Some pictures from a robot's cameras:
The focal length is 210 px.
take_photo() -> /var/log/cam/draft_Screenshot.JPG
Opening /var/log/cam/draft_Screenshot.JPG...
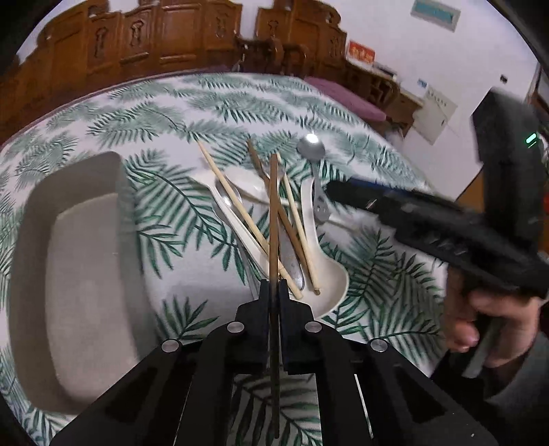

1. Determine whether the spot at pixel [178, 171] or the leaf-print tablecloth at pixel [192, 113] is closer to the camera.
The spot at pixel [178, 171] is closer to the camera.
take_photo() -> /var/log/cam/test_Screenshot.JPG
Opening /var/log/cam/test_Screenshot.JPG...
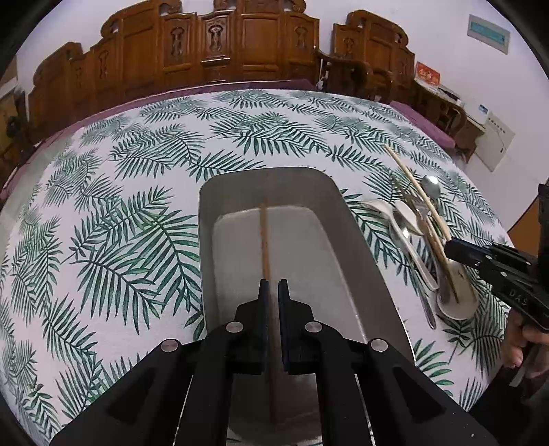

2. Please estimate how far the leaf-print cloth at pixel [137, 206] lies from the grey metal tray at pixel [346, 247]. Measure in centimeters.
About 24.7 centimeters, straight-line.
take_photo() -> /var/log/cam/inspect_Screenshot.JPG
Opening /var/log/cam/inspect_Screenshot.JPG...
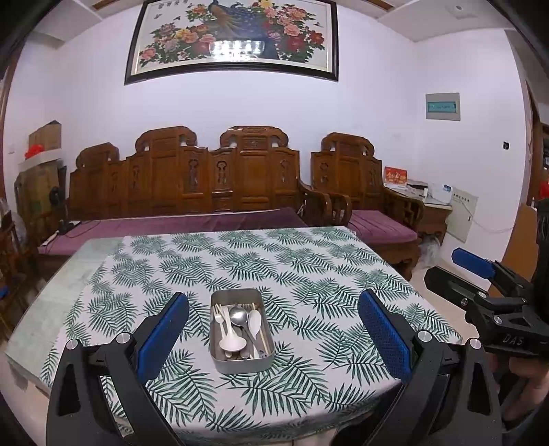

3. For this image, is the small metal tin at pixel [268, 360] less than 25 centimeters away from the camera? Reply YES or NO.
NO
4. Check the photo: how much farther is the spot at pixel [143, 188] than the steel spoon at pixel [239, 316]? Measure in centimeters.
94.6 centimeters more distance.
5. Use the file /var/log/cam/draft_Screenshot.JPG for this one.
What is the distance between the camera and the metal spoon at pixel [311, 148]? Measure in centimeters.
About 27.9 centimeters from the camera.
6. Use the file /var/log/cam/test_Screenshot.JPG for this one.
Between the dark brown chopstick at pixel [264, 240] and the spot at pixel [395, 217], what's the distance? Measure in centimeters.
Somewhere around 15.9 centimeters.
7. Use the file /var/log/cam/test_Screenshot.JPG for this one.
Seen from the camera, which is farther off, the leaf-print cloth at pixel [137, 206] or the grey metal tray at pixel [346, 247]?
Farther: the leaf-print cloth
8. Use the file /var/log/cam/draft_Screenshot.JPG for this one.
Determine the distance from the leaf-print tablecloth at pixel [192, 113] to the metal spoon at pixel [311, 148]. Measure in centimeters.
Around 21.8 centimeters, point to point.
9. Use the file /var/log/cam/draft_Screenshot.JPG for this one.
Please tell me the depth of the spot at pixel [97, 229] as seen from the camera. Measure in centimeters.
15.2 centimeters or so.
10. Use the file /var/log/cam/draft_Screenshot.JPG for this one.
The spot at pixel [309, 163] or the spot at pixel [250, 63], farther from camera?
the spot at pixel [250, 63]
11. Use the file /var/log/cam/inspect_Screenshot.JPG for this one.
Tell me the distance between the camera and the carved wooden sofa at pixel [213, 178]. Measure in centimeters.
Roughly 150.2 centimeters from the viewpoint.
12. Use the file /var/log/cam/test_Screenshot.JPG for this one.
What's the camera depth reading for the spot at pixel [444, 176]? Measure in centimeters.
Estimated at 34.5 centimeters.
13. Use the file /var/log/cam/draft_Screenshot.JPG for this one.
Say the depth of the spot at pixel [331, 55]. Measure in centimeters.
The camera is 106.8 centimeters from the spot at pixel [331, 55].
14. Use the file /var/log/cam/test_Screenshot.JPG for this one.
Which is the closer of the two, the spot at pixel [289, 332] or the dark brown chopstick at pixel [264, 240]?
It's the spot at pixel [289, 332].
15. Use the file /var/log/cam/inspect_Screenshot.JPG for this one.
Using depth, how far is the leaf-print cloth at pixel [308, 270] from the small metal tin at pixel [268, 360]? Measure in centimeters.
Roughly 38.8 centimeters.
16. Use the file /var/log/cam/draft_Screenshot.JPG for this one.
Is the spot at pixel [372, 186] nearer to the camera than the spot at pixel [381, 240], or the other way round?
The closer one is the spot at pixel [372, 186].
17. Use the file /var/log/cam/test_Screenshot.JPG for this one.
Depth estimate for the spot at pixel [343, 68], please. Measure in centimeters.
Around 70.4 centimeters.
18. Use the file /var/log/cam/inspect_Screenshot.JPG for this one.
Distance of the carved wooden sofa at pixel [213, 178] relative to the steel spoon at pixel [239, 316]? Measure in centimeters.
About 126.5 centimeters apart.
